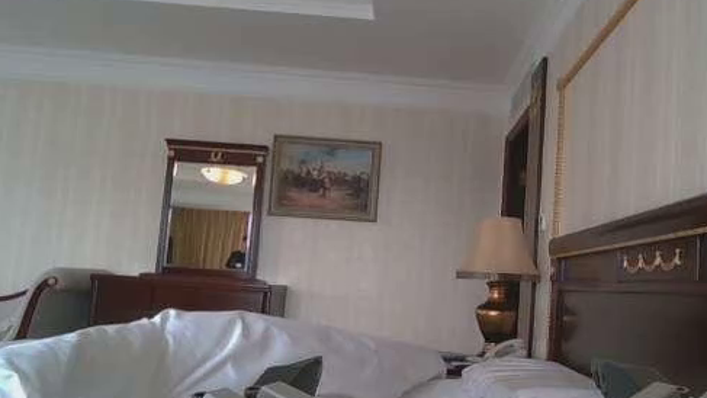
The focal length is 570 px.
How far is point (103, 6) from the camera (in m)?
3.339
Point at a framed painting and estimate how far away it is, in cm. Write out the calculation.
Location: (327, 179)
Opposite edges: (272, 175), (378, 182)
Apparent size = √((378 - 272)² + (182 - 175)²) = 106 px
Real size ≈ 76.6 cm
Distance from the camera = focal length × real size / apparent size = 570 × 76.6 / 106 = 411.9 cm
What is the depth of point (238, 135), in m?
4.138
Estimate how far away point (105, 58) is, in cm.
407.7
